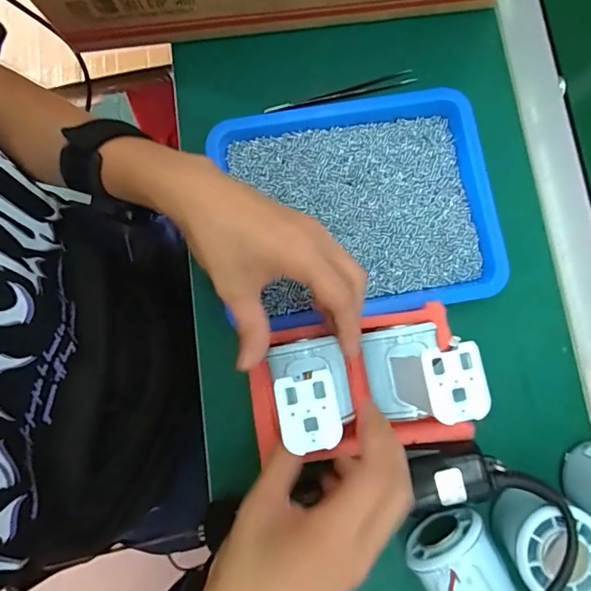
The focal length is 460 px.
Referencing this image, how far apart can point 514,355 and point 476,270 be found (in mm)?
101

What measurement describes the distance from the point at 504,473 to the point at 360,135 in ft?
0.890

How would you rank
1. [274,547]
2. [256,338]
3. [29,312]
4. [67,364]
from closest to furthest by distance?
[274,547] < [256,338] < [29,312] < [67,364]

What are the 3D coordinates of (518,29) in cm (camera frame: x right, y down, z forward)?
(24.1, -28.7, 44.6)

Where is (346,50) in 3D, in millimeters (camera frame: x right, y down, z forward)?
(47, -225, 393)

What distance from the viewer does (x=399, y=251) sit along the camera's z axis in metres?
0.361

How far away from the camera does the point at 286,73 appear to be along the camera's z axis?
1.292 ft

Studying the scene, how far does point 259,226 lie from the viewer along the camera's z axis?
0.876 feet

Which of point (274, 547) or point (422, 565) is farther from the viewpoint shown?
point (422, 565)

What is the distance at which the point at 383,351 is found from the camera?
0.977ft

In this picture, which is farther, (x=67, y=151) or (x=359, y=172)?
(x=359, y=172)

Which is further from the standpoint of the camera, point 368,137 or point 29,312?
point 368,137

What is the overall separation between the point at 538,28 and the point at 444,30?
0.446 ft

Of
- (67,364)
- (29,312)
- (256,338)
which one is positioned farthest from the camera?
(67,364)

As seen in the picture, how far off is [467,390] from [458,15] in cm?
35.5

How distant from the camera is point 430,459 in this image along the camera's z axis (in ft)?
1.006

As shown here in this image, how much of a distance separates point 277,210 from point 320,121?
0.128 meters

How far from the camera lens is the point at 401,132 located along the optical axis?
366 millimetres

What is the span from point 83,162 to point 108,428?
0.216m

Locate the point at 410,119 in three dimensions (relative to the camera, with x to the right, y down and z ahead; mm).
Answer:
(98, -150, 364)

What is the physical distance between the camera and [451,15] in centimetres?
37.9

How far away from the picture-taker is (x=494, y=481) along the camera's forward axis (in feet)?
0.995

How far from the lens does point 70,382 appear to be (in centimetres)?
36.1
